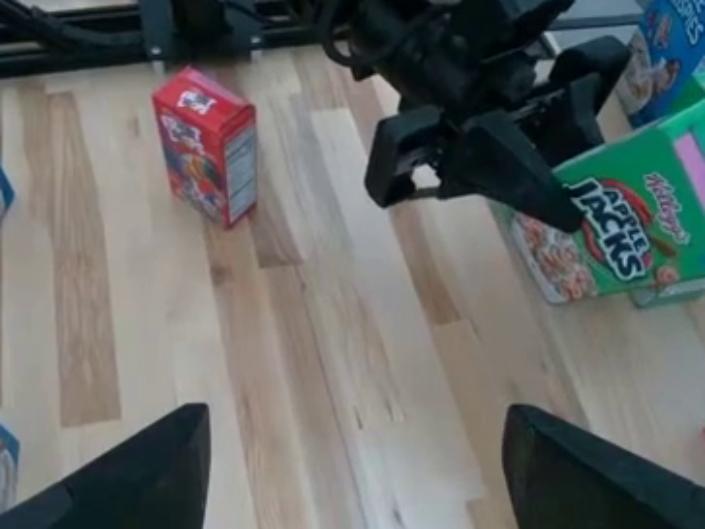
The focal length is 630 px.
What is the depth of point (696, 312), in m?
0.392
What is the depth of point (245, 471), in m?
0.480
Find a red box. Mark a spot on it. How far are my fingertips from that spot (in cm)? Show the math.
Where the fingertips would meet: pixel (364, 433), depth ≈ 10.9 cm
Red box: pixel (206, 119), depth ≈ 48.5 cm
Forward = object depth - fingertip depth = 48.5 - 10.9 = 37.6 cm
Right of the fingertips ≈ -8.6 cm
Down from the fingertips ≈ -17.9 cm
Total distance = sqrt(forward^2 + right^2 + down^2) = sqrt(37.6^2 + (-8.6)^2 + (-17.9)^2) = 42.5 cm
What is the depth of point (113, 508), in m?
0.067
